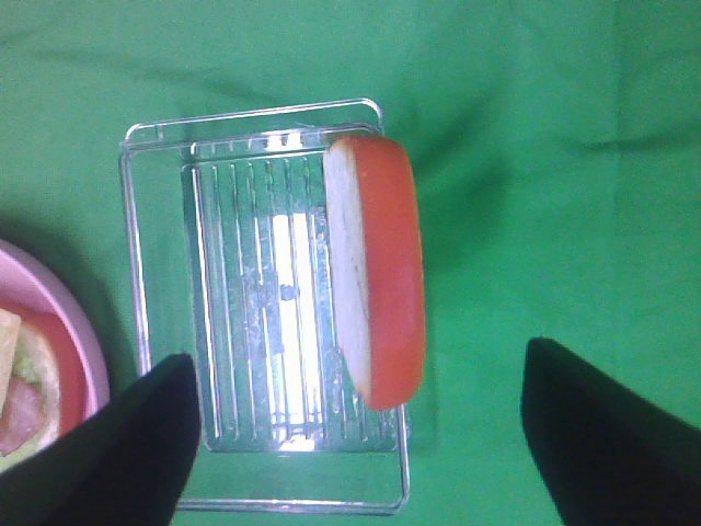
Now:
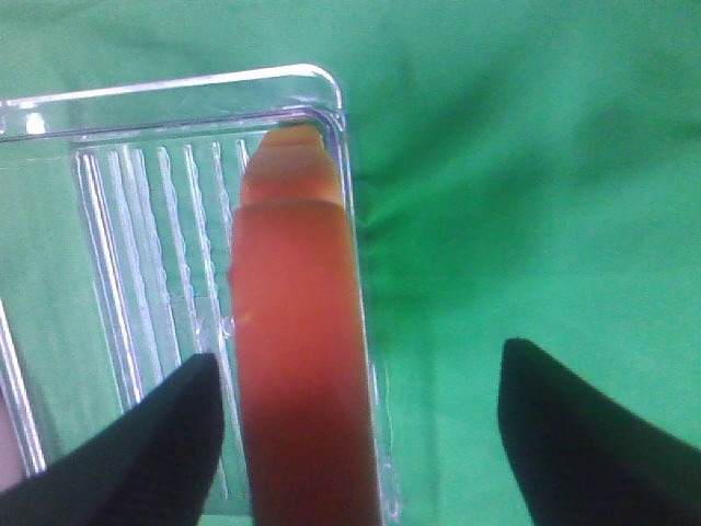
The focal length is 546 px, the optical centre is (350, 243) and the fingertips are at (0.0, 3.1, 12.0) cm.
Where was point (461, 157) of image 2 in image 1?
[451, 167]
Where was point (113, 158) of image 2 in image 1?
[213, 171]
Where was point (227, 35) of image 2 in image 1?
[301, 87]
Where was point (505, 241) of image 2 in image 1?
[480, 223]
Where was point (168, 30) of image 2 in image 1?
[258, 86]
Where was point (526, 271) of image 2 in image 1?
[494, 243]
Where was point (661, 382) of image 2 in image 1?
[588, 322]
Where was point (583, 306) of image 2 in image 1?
[533, 267]
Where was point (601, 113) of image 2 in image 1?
[537, 137]
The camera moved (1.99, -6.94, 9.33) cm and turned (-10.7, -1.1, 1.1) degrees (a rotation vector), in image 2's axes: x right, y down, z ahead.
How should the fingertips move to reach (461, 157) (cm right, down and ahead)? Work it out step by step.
In image 1: (451, 167)
Lens distortion: small
Corrected for the turn = (451, 167) rotated by (10.7, 1.1, -1.1) degrees = (464, 56)
Shift in y = 56 - 157 = -101 px
Pixels from centre = 56 - 243 = -187 px
Depth = (focal length × move down - pixels from centre × move ahead) / shift = (546 × (-6.94) - (-187) × 9.33) / (-101) = (-3789.24 - (-1744.71)) / (-101) = -2044.53 / (-101) = 20.2 cm
Right of the camera = (x - centre x) × depth / focal length = (461 - 350) × 20.2 / 546 = 4.1 cm
Down from the camera = (y - centre y) × depth / focal length = (157 - 243) × 20.2 / 546 = -3.2 cm
From the fingertips = (right, down, depth) - fingertips = (4.1, -3.2, 20.2) - (0.0, 3.1, 12.0) = (4.1, -6.3, 8.2) cm
Between the fingers? no
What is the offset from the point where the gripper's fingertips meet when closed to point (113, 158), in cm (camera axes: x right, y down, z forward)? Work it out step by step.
In image 1: (213, 171)
Lens distortion: small
Corrected for the turn = (213, 171) rotated by (10.7, 1.1, -1.1) degrees = (216, 67)
Shift in x = 216 - 113 = 103 px
Pixels from centre = 216 - 350 = -134 px
Depth = (focal length × move right - pixels from centre × move ahead) / shift = (546 × 1.99 - (-134) × 9.33) / 103 = (1086.54 - (-1250.22)) / 103 = 2336.76 / 103 = 22.7 cm
Right of the camera = (x - centre x) × depth / focal length = (113 - 350) × 22.7 / 546 = -9.9 cm
Down from the camera = (y - centre y) × depth / focal length = (158 - 243) × 22.7 / 546 = -3.5 cm
From the fingertips = (right, down, depth) - fingertips = (-9.9, -3.5, 22.7) - (0.0, 3.1, 12.0) = (-9.9, -6.6, 10.7) cm
Between the fingers? no
